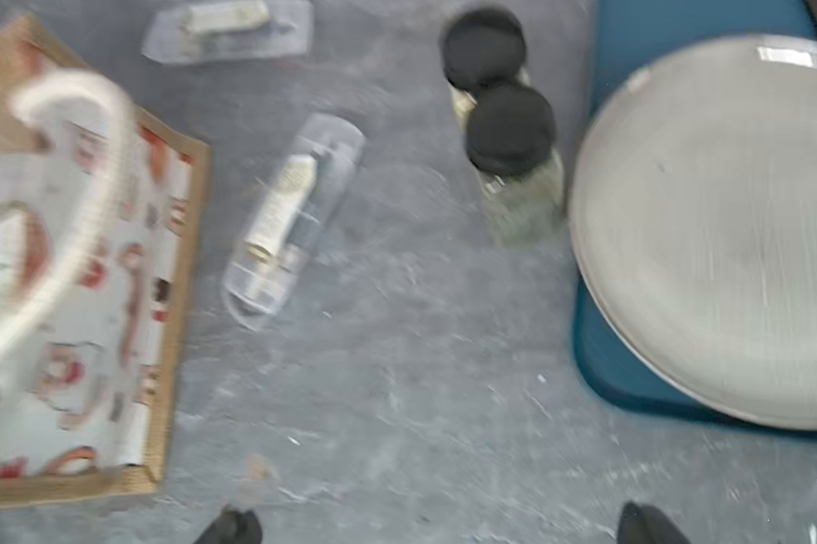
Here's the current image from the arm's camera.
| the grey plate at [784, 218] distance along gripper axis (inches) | 8 |
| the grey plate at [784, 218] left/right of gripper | right |
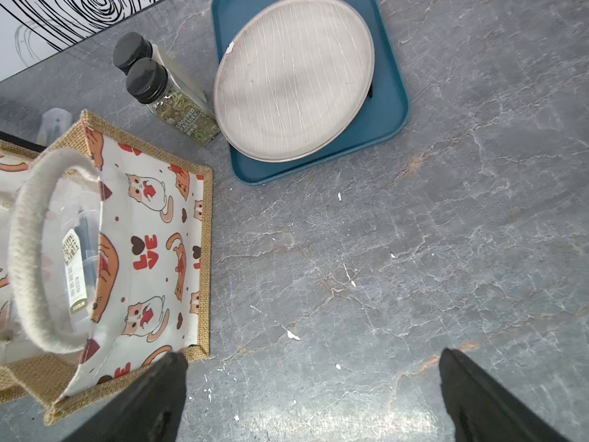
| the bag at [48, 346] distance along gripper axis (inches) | 1 |
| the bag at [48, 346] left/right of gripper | left |
